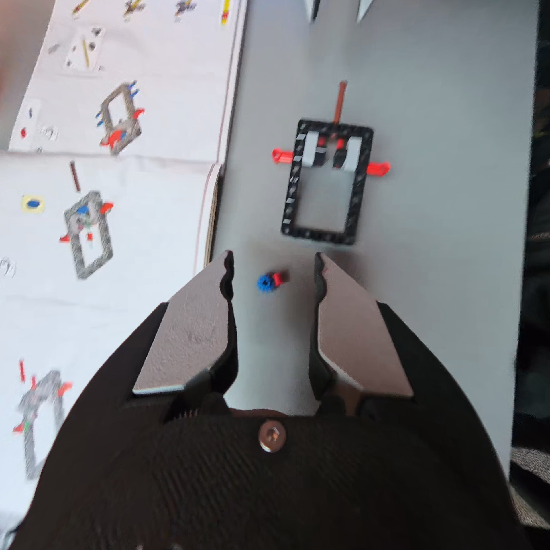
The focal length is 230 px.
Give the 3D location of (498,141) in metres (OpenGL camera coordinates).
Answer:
(0.187, 0.112, -0.192)

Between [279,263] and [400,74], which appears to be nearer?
[279,263]

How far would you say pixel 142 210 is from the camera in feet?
0.600

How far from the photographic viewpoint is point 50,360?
0.551 ft

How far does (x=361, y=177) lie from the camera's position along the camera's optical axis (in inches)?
6.71

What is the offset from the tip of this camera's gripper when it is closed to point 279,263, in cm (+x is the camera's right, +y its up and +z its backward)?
(0.3, -0.6, -2.7)

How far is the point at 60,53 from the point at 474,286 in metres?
0.417

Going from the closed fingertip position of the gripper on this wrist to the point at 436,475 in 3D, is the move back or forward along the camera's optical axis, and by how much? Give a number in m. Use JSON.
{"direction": "back", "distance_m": 0.108}

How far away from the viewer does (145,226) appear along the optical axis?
18.1 centimetres

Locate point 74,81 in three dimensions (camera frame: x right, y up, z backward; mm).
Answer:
(-185, 178, -212)

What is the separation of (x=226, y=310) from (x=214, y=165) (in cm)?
14.4

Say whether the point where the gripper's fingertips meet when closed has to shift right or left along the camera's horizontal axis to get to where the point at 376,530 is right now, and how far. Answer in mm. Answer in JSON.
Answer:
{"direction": "right", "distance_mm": 17}

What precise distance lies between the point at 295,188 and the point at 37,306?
214 mm

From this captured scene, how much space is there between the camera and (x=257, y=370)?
16.4cm

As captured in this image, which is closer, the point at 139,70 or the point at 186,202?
the point at 186,202

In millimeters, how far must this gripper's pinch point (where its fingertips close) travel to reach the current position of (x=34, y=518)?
133

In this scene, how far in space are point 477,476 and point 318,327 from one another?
4.9cm

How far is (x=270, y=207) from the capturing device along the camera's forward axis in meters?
0.188

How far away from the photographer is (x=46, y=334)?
0.171 meters

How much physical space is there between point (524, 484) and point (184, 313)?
0.498m

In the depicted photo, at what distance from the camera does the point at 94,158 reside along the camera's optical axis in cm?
19.0

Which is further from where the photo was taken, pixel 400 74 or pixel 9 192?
pixel 400 74

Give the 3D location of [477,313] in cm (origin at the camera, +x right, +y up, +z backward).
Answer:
(14.6, -2.8, -16.7)

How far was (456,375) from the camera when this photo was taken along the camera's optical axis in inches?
6.27

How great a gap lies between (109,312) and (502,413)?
0.284 metres
